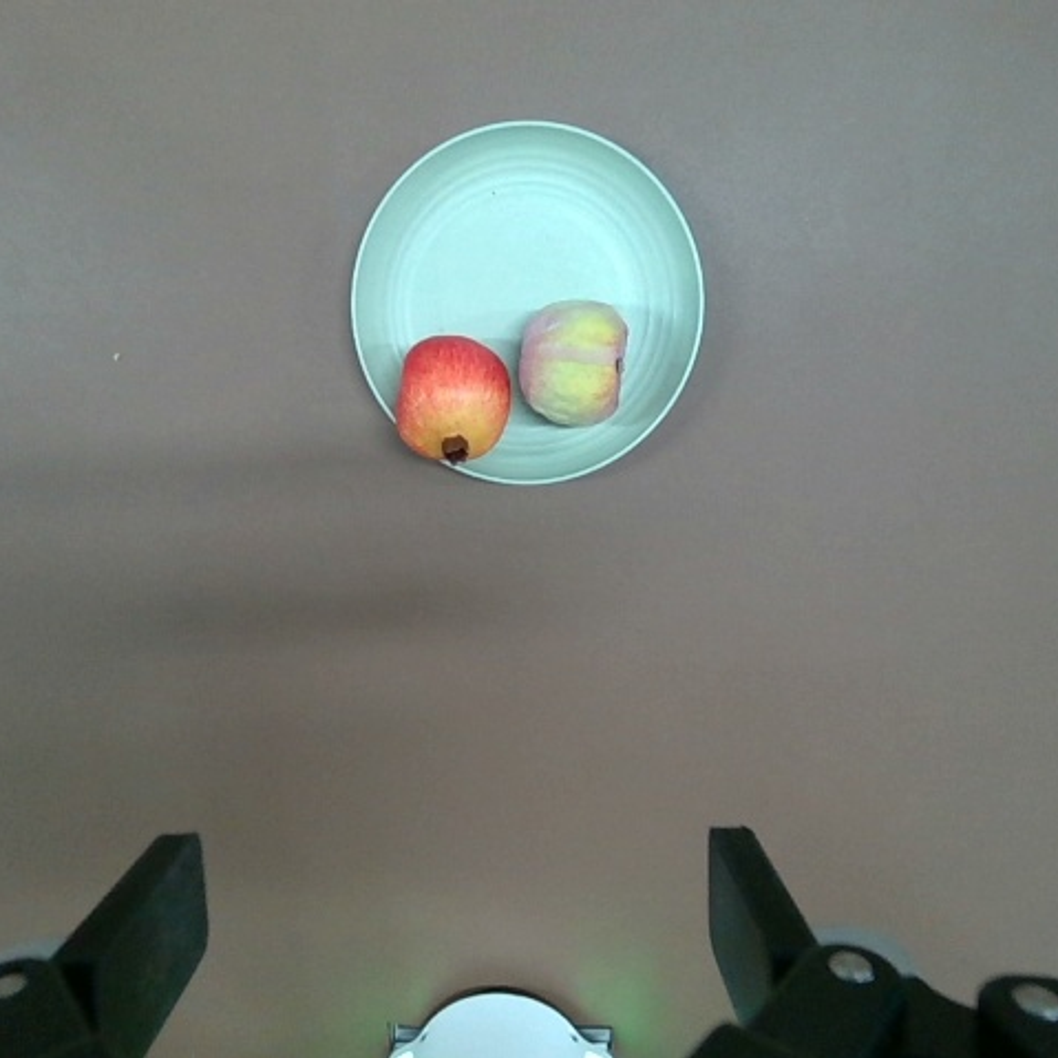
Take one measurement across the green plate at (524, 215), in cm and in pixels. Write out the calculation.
Actual size ≈ 22.3 cm
Opposite edges: (392, 190), (667, 412)
Size in the image = √((667 - 392)² + (412 - 190)²) = 353 px
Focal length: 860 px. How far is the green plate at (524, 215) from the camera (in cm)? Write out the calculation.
Depth = focal length · actual size / size in the image = 860 · 22.3 / 353 = 54.3 cm
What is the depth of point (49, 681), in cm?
64.1
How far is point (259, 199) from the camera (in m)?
0.555
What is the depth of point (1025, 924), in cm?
65.6
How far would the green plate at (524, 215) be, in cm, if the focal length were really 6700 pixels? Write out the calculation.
Depth = focal length · actual size / size in the image = 6700 · 22.3 / 353 = 423.3 cm
